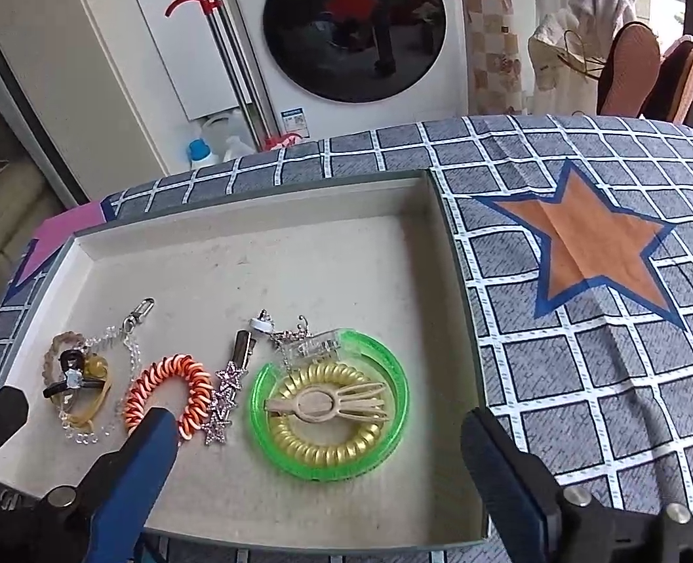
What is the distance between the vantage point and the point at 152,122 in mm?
874

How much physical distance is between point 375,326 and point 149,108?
0.94m

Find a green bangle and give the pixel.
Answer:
[398, 398]

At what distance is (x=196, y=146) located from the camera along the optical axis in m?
1.08

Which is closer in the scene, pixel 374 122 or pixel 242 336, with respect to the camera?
pixel 242 336

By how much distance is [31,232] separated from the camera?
31.52 inches

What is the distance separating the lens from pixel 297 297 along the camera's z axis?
0.24 meters

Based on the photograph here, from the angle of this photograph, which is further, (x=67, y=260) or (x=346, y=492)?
(x=67, y=260)

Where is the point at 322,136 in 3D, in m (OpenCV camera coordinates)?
(-0.068, -0.451, 1.195)

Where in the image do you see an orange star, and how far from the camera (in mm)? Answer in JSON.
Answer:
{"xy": [591, 245], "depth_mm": 228}

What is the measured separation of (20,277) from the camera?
32.2cm

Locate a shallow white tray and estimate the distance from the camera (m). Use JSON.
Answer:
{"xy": [263, 226], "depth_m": 0.277}

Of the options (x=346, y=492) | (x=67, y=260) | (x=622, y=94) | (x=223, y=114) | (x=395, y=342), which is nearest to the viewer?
(x=346, y=492)

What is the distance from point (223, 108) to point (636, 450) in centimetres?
126.6

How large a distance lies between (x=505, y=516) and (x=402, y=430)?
3.74 inches

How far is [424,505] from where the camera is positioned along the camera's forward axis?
150 mm

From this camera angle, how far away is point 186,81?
103.0cm

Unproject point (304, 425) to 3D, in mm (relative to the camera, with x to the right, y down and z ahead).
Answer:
(-18, 65, 173)

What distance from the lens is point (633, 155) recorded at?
0.28 metres

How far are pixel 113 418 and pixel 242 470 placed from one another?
9.1cm

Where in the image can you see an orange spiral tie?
(172, 390)
